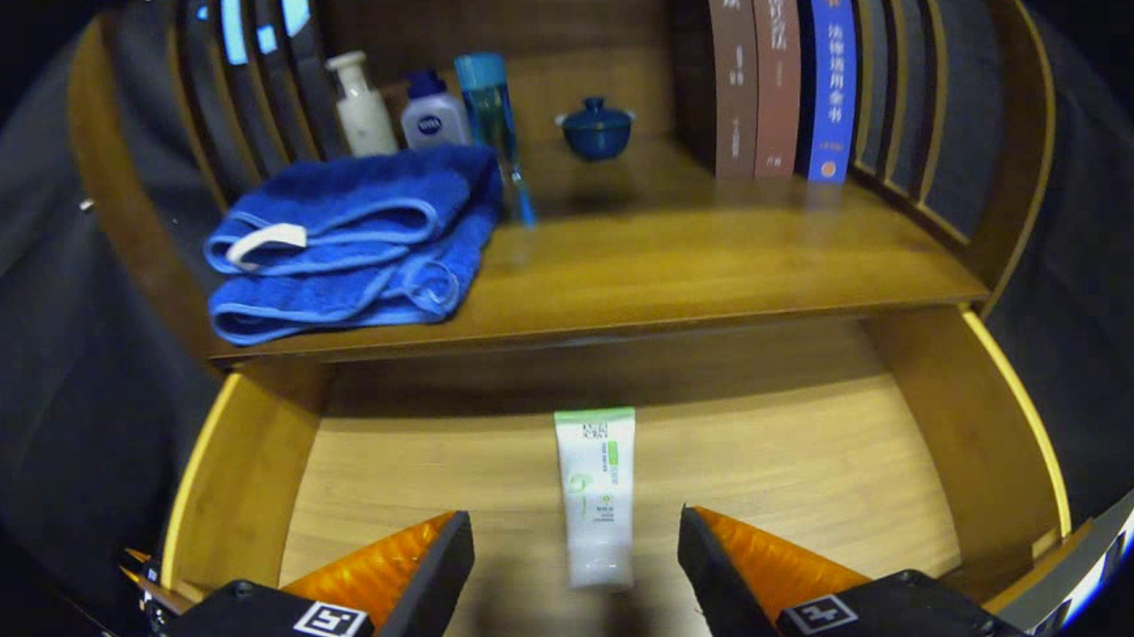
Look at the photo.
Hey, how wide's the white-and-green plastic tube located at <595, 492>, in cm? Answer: Best guess: 4.3 cm.
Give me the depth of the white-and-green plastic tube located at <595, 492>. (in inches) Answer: Depth: 9.8 in.
